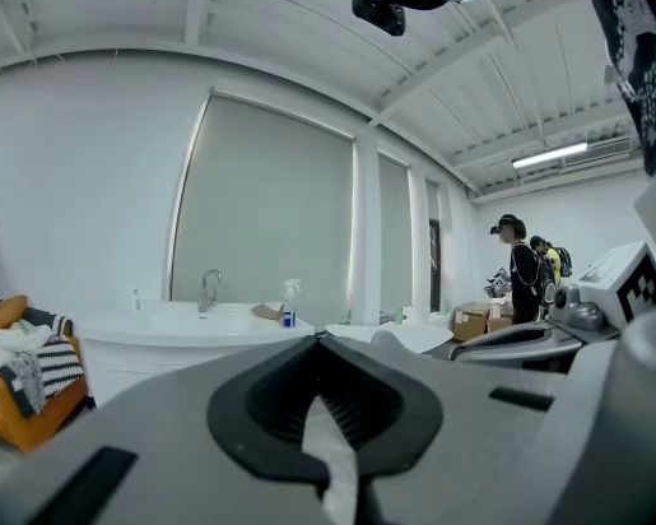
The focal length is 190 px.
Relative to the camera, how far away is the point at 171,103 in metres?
0.872

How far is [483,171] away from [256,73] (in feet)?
12.219

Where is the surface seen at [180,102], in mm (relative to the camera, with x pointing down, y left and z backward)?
(-1182, 1104, -908)

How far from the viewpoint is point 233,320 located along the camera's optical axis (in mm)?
1022

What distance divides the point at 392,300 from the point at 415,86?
2310mm

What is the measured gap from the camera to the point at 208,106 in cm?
114.4

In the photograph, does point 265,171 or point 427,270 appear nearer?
point 265,171

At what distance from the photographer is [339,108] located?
167.2 cm

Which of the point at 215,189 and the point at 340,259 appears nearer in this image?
the point at 215,189

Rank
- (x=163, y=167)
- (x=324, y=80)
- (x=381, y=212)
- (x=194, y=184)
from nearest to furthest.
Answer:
(x=163, y=167) → (x=194, y=184) → (x=324, y=80) → (x=381, y=212)

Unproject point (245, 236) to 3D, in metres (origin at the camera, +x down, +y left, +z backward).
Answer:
(-0.194, 0.632, -1.373)

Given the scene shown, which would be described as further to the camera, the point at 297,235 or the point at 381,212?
the point at 381,212

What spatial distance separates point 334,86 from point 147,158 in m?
1.741

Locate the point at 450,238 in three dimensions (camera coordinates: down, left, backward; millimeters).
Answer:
(-350, -1976, -2799)

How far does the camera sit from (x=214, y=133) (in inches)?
47.33

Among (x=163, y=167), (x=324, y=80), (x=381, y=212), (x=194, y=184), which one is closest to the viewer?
(x=163, y=167)

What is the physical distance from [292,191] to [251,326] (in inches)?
45.76

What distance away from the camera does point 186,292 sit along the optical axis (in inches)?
44.97

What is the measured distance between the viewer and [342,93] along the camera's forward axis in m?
1.458

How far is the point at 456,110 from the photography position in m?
1.653

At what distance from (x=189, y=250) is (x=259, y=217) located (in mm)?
582

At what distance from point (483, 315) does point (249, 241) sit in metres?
3.098

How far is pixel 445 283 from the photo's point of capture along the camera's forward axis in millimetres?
2847
